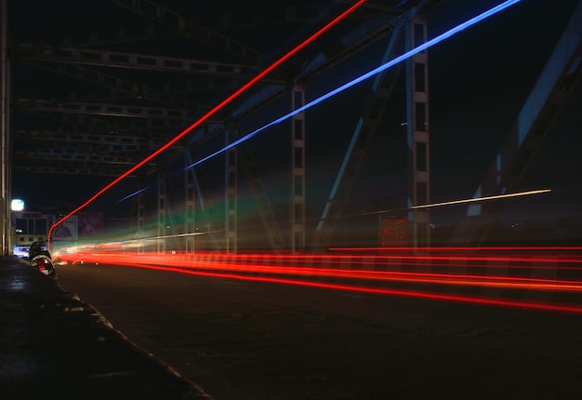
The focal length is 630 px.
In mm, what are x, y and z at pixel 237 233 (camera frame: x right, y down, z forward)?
(-2596, 1603, 30453)

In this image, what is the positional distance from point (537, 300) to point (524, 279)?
2.35 ft

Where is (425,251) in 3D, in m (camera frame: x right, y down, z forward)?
(3.12, 1.20, 14.57)

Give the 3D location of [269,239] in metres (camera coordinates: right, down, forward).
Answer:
(-0.98, 1.78, 28.23)

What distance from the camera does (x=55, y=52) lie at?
24.2m

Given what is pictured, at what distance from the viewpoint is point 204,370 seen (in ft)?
18.7

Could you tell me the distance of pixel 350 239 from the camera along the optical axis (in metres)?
19.6

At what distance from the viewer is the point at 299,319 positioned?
906cm

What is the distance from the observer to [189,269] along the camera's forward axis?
26797mm

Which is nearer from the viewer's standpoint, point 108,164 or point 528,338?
point 528,338

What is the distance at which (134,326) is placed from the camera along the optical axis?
860 centimetres

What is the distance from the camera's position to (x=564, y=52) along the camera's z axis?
13.0 m

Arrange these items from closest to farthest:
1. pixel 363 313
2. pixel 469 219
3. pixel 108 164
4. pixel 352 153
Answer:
1. pixel 363 313
2. pixel 469 219
3. pixel 352 153
4. pixel 108 164

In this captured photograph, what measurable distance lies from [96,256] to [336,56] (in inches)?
1155

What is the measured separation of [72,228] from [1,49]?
4450 cm

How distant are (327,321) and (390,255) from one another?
7413mm

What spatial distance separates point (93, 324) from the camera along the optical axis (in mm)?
5570

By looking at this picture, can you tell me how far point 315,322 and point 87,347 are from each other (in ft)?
15.4

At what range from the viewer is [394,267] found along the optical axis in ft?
52.2

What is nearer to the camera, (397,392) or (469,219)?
(397,392)

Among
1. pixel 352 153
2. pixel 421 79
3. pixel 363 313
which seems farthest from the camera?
pixel 352 153

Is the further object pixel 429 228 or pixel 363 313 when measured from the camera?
pixel 429 228

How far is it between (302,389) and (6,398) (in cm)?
238
